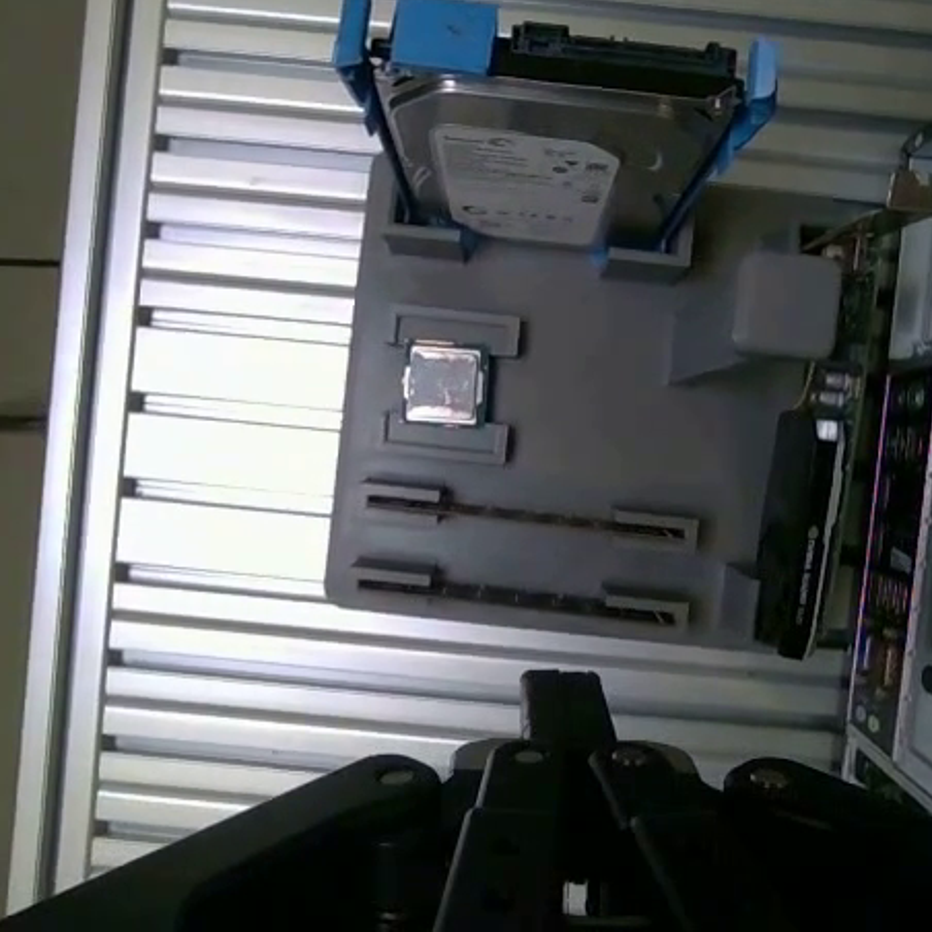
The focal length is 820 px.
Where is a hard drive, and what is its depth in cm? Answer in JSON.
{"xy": [547, 137], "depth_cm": 24.4}
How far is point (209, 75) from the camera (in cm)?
37.1
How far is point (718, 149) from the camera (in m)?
0.24
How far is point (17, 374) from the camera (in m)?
1.16
